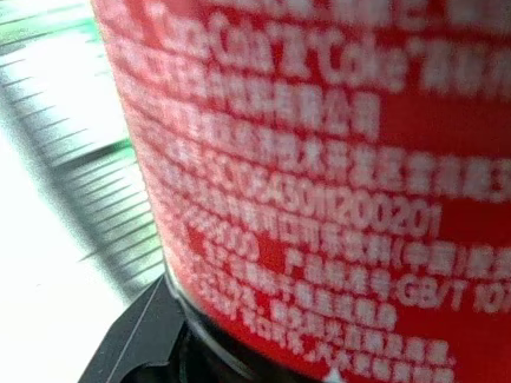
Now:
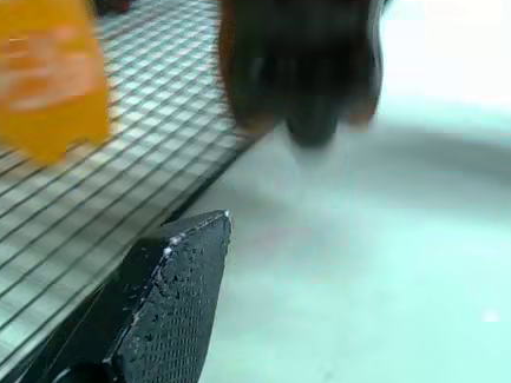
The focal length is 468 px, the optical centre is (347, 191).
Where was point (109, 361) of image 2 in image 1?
on the gripper
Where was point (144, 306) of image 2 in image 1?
on the gripper
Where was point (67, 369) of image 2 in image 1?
on the gripper
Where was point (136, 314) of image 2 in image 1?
on the gripper
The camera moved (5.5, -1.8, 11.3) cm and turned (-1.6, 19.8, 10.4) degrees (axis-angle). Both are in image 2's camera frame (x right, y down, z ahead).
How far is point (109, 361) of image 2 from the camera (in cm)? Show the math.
In image 1: it moves with the camera, so can't triangulate
Depth ≈ 5.6 cm
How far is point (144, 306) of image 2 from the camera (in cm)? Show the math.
In image 1: it moves with the camera, so can't triangulate
Depth ≈ 6.3 cm
